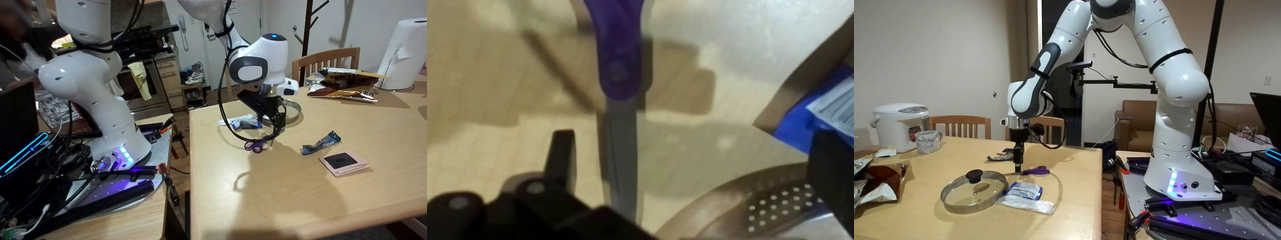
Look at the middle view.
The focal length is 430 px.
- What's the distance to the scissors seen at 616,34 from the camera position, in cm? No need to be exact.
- I'd estimate 18 cm.
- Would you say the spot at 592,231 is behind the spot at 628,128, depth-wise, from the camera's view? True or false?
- False.
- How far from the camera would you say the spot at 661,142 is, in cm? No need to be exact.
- Roughly 21 cm.
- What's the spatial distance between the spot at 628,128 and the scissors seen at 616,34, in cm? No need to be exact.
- Close to 5 cm.
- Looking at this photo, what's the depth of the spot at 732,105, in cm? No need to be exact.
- Estimated at 21 cm.
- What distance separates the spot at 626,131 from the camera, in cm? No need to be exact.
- Roughly 21 cm from the viewpoint.
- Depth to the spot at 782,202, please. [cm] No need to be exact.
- Roughly 22 cm from the viewpoint.
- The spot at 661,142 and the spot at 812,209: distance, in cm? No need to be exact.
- It's about 8 cm.
